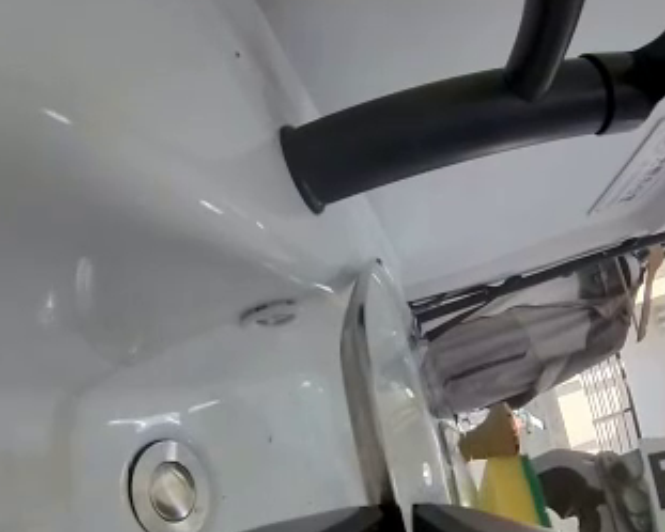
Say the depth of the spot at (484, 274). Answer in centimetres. 64.3 centimetres
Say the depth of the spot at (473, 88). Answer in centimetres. 13.3 centimetres
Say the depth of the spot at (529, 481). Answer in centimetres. 15.6 centimetres
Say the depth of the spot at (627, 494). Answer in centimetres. 14.8 centimetres
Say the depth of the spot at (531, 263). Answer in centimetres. 63.1 centimetres
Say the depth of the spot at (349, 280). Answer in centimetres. 18.5 centimetres
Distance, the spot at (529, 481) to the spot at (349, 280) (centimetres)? 18.1 centimetres
